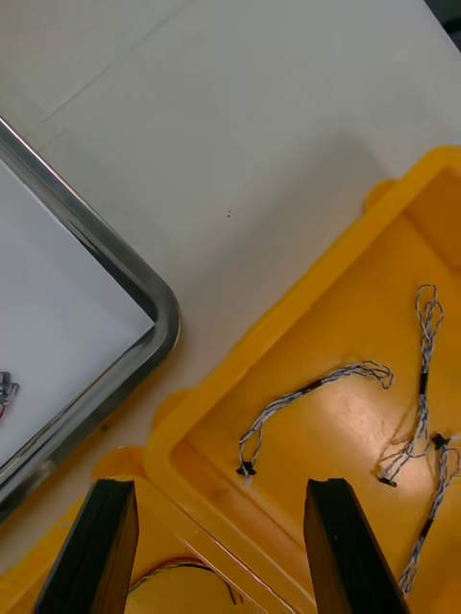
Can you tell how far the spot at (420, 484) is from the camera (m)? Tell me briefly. About 0.338m from the camera.
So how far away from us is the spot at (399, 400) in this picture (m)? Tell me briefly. Looks like 0.331m.
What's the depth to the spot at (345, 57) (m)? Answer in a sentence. Its depth is about 0.315m.
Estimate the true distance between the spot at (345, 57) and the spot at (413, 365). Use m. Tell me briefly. About 0.270m, straight-line.
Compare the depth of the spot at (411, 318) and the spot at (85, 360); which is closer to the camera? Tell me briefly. Looks like the spot at (85, 360).
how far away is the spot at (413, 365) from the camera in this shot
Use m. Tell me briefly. About 0.333m from the camera.
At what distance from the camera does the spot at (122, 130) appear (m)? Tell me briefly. Roughly 0.283m.
